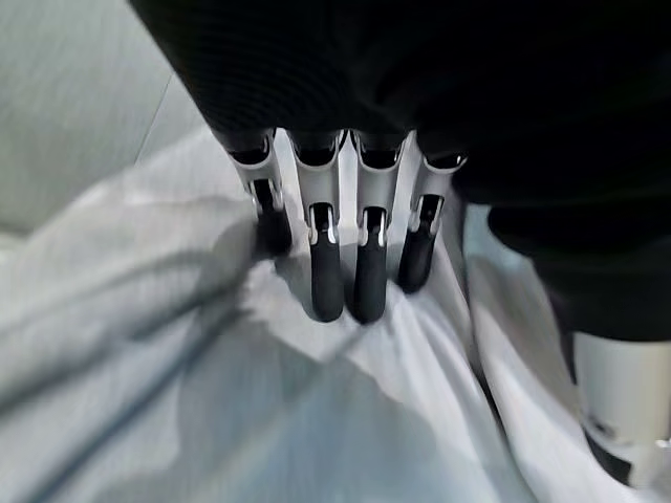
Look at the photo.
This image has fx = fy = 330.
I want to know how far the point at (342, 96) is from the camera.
2.5 inches.
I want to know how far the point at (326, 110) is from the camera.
2.7 inches.
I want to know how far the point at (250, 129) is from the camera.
3.2 inches.
